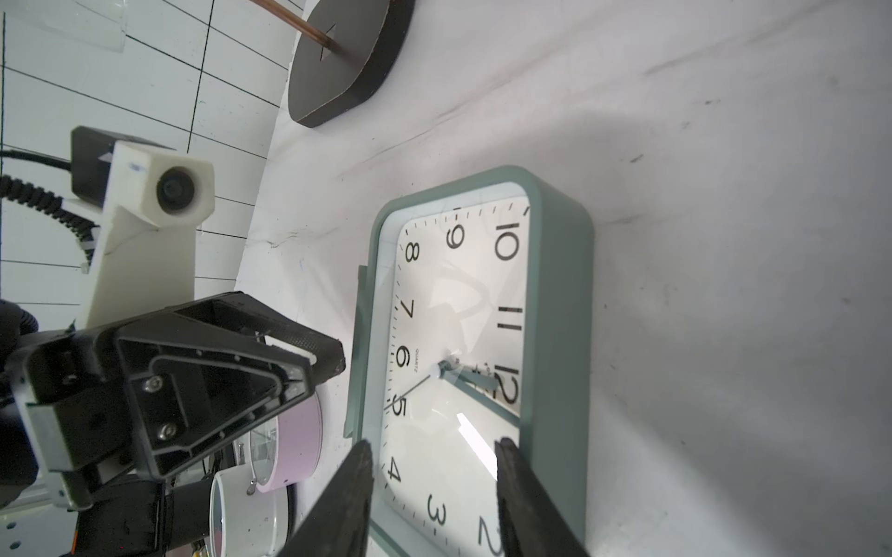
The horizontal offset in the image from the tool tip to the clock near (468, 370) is 1.2 cm right.
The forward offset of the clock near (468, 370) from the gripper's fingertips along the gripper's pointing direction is 3.3 cm.
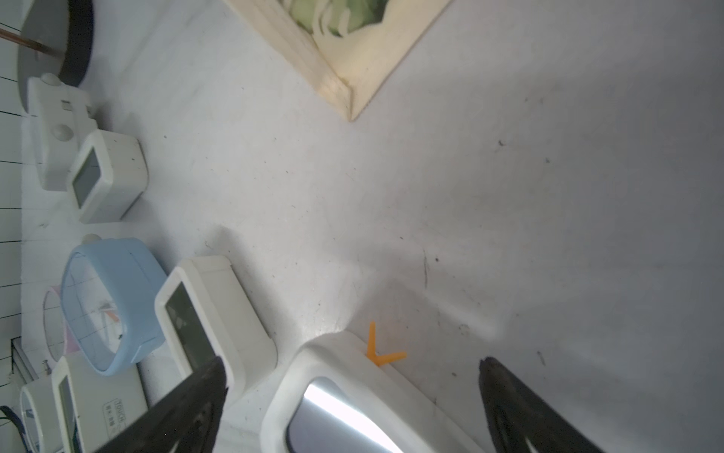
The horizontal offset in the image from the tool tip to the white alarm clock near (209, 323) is 8.4 cm left.
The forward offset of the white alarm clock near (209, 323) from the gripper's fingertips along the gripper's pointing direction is 4.5 cm.
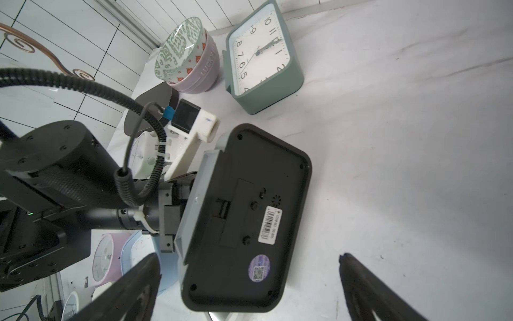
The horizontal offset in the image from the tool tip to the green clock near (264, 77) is 1.7 cm right.
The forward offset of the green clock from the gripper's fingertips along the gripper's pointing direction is 20.5 cm.
